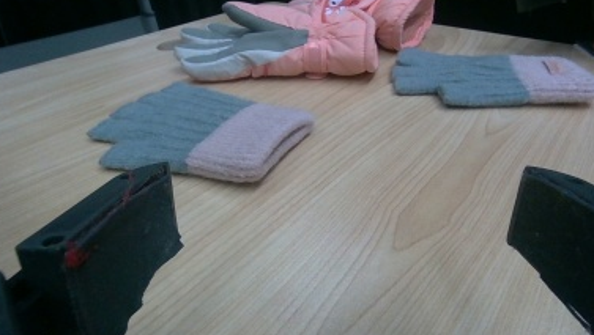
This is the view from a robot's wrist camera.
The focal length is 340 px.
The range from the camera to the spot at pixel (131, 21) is 59.3 inches.
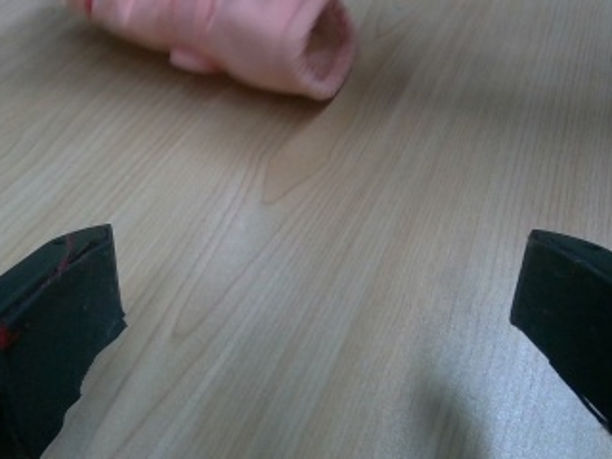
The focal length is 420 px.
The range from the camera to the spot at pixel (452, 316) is 5.1 inches.
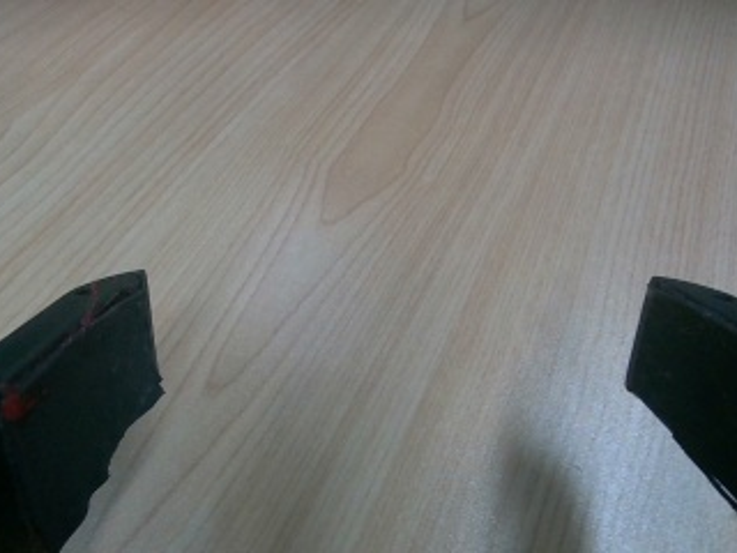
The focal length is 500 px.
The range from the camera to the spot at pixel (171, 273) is 5.6 inches.
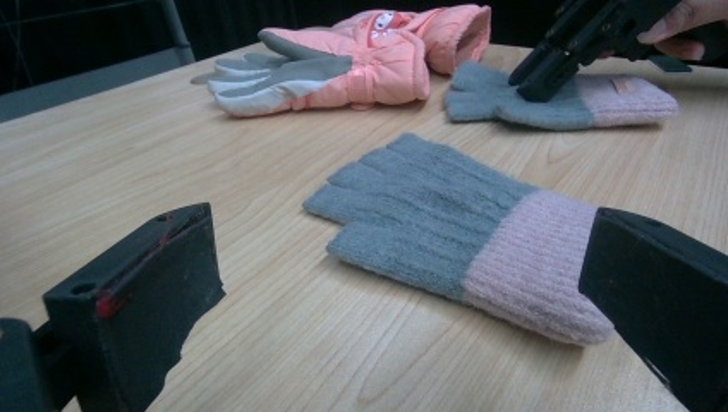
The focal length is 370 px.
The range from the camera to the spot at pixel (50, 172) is 11.2 inches.
